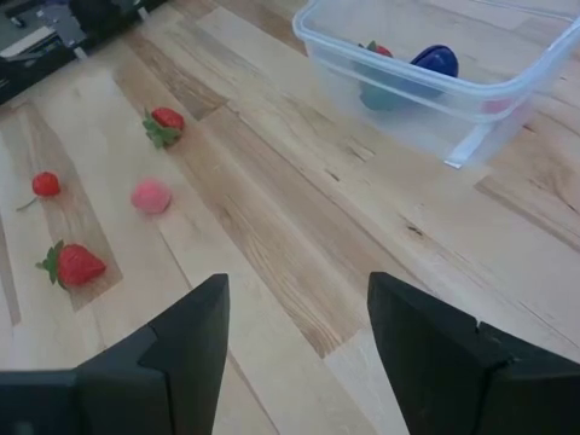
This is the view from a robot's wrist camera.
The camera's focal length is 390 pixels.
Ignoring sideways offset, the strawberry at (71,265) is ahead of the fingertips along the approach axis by eighteen centimetres.
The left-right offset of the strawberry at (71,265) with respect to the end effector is sixteen centimetres left.
